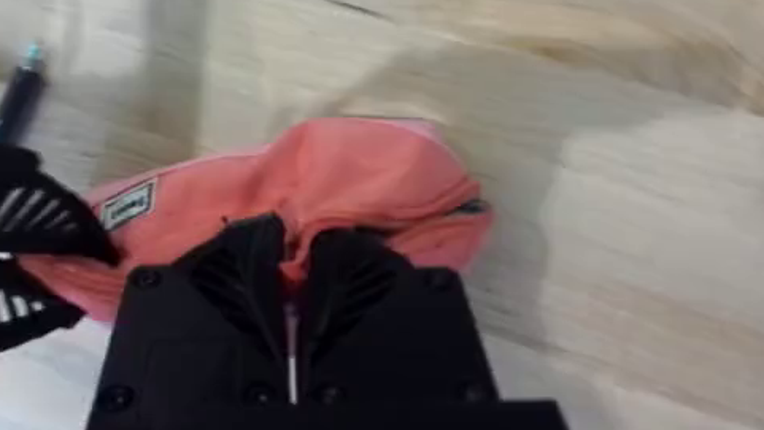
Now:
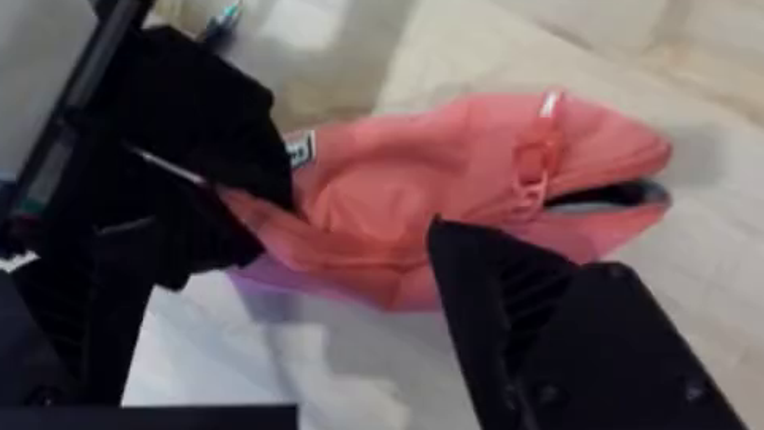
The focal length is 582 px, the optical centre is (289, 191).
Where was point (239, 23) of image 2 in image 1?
[48, 64]
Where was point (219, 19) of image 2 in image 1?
[25, 66]
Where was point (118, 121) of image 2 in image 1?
out of view
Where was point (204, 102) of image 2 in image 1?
out of view
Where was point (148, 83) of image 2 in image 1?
out of view
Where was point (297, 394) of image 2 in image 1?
hidden
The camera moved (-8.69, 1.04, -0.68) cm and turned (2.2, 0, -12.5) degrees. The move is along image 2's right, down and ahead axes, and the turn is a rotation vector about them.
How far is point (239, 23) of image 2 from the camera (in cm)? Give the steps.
In image 1: (48, 64)
Lens distortion: small
Without the rotation = (48, 64) rotated by (-2.2, 0, 12.5) degrees = (81, 39)
Shift in x = 81 − 239 = -158 px
Pixels from centre = 81 − 289 = -208 px
Depth = (focal length × move right − pixels from centre × move ahead) ÷ shift = (582 × (-8.69) − (-208) × (-0.68)) ÷ (-158) = (-5057.58 − 141.44) ÷ (-158) = -5199.02 ÷ (-158) = 32.9 cm
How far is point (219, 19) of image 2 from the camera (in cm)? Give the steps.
In image 1: (25, 66)
Lens distortion: small
Without the rotation = (25, 66) rotated by (-2.2, 0, 12.5) degrees = (58, 36)
Shift in x = 58 − 219 = -161 px
Pixels from centre = 58 − 289 = -231 px
Depth = (focal length × move right − pixels from centre × move ahead) ÷ shift = (582 × (-8.69) − (-231) × (-0.68)) ÷ (-161) = (-5057.58 − 157.08) ÷ (-161) = -5214.66 ÷ (-161) = 32.4 cm
